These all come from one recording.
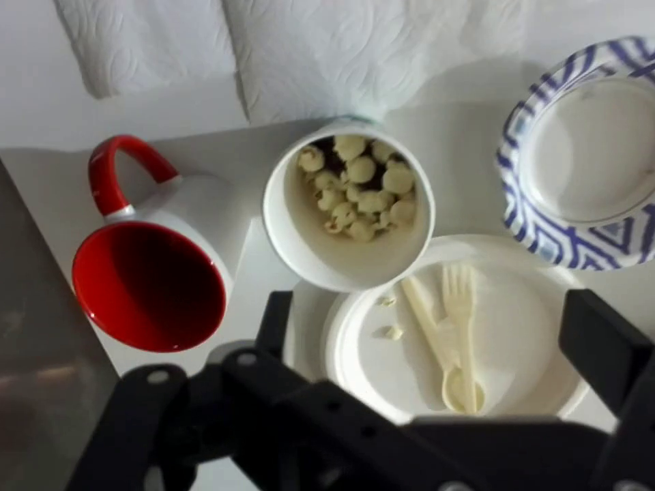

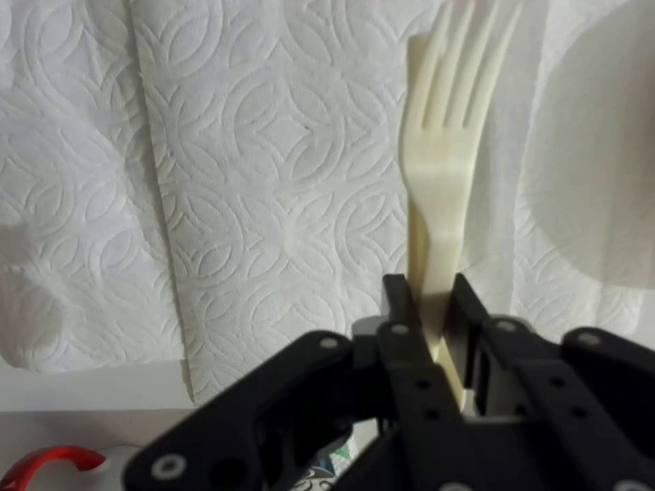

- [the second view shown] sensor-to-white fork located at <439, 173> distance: 14.2 cm
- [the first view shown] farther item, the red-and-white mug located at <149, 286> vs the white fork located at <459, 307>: The white fork
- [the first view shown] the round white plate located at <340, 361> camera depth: 42.3 cm
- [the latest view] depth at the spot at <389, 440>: 8.9 cm
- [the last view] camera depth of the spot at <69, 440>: 32.2 cm
